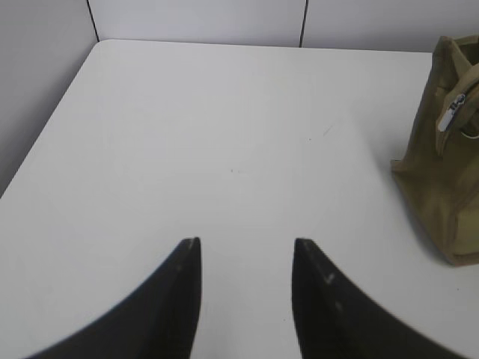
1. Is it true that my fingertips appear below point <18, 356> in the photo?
No.
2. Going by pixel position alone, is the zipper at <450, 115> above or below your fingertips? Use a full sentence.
In the image, the zipper at <450, 115> is above the fingertips.
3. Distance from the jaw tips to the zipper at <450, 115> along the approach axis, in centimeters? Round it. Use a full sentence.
The gripper's remaining advance to be level with the zipper at <450, 115> is 23 cm.
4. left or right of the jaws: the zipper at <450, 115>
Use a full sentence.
To center on the zipper at <450, 115>, the arm must translate right.
